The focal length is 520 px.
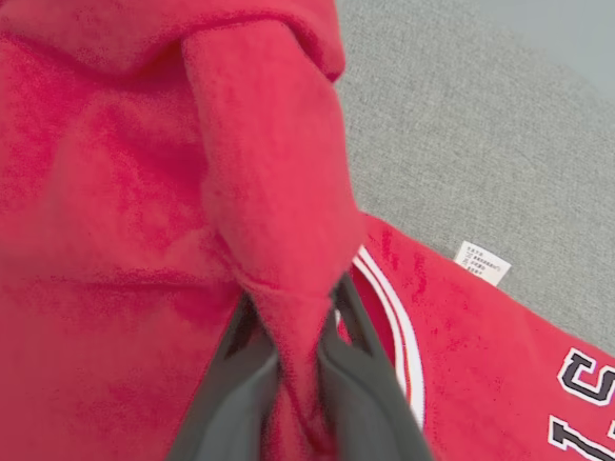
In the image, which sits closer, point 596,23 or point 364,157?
point 364,157

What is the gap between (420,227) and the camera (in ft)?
0.87

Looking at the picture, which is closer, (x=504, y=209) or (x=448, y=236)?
(x=448, y=236)

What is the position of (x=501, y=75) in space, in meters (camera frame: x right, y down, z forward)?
(0.119, -0.096, 0.329)

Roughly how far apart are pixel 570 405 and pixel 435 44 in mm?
205

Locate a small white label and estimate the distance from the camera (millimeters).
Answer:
[480,262], 249 millimeters

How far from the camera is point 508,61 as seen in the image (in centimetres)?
33.8

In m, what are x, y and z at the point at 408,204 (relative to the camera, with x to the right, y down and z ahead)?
(0.050, -0.013, 0.266)

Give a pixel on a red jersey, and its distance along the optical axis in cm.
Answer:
(500, 387), 22.6 cm

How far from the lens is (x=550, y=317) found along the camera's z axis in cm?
29.2

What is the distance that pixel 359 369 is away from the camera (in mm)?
76

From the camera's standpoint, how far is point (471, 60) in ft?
1.05

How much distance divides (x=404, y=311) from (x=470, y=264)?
0.05 meters

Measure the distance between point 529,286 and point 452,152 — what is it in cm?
8.4

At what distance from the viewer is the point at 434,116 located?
290 millimetres

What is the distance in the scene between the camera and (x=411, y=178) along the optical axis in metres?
0.27

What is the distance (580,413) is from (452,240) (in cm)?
10.0

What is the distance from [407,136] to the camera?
0.28 meters
